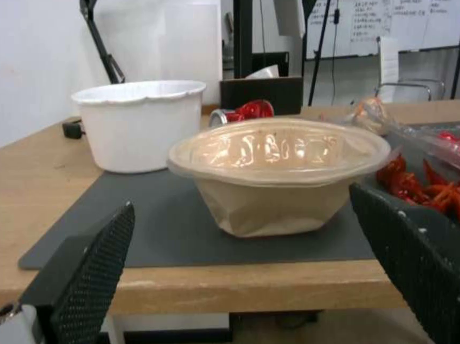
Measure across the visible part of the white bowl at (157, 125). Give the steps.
Actual size ≈ 18.3 cm
Edges: (85, 132), (199, 121)
Size in the image = √((199 − 85)² + (132 − 121)²) = 115 px
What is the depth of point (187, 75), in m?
0.76
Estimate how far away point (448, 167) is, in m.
0.33
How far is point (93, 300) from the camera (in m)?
0.08
